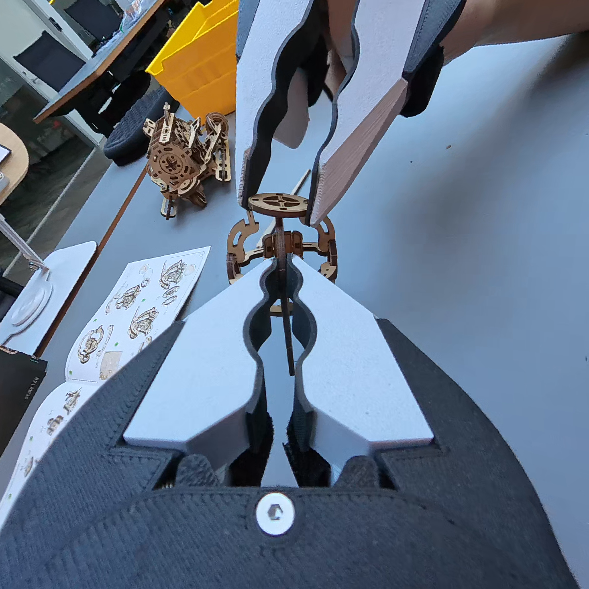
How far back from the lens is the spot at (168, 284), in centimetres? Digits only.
32.9
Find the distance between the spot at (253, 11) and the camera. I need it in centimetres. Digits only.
14.2
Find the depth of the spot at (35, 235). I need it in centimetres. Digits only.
351.6
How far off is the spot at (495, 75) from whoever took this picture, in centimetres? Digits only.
26.3
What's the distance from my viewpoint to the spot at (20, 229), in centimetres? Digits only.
389.6
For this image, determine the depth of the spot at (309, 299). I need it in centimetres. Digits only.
10.5
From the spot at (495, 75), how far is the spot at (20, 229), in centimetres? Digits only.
513.2
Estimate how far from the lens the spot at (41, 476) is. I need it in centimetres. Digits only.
5.8
